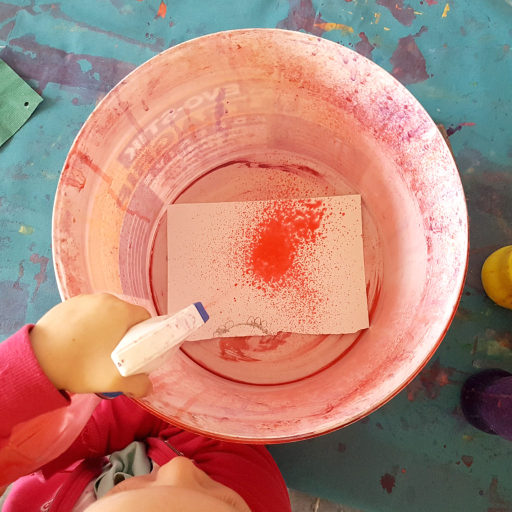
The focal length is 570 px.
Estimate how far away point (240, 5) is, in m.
0.576
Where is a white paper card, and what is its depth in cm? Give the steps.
Pixel: (269, 265)
Endpoints: (167, 259), (364, 272)
Size in the image = √((364 - 167)² + (272 - 259)²) = 197 px
True size ≈ 18.2 cm
Distance = focal length × true size / size in the image = 570 × 18.2 / 197 = 52.7 cm
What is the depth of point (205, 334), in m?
0.516
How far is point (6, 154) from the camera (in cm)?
57.9
